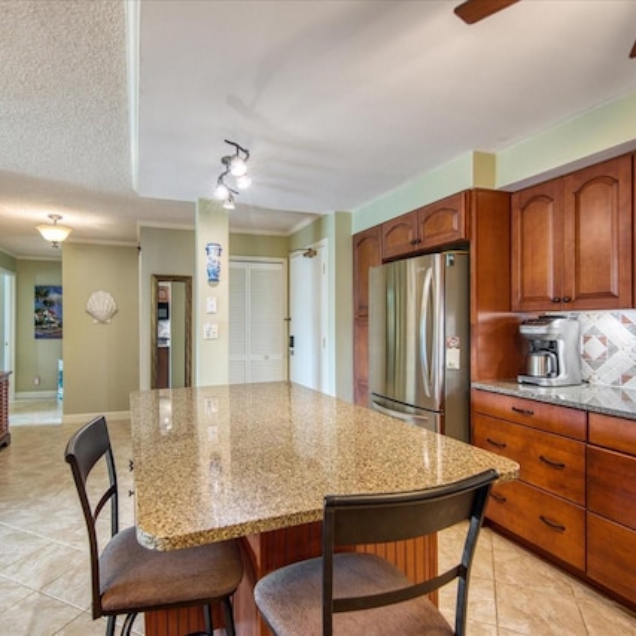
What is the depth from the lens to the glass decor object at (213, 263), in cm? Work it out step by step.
Opposite edges: (213, 242), (213, 284)
Physical size across the view: about 36.0 cm
Apparent size = 284 - 242 = 42 px
Focal length: about 400 px
Distance from the camera = focal length * physical size / apparent size = 400 * 36.0 / 42 = 342.9 cm
